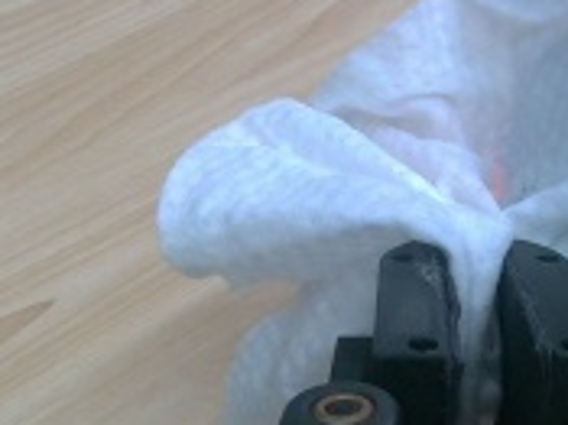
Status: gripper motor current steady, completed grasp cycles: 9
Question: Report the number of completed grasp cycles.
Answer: 9 cycles

Question: Is the camera more than 4 cm away from the point at <381, 167>? True or false?
Answer: True

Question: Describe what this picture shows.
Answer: A black gripper pinches a piece of pale, whitish fabric above a light wood-grain surface.

Question: Of the two, the spot at <527, 147> and the point at <56, 14>, which one is farther back?
Answer: The point at <56, 14>

Question: From where this photo was taken, how far away is the point at <212, 358>? No need to be exact.
Answer: 19 cm

Question: which is nearer, the point at <193, 89> or the point at <335, 326>
Answer: The point at <335, 326>

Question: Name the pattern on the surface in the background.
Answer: Light wood grain

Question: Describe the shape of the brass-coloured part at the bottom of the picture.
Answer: A round ring

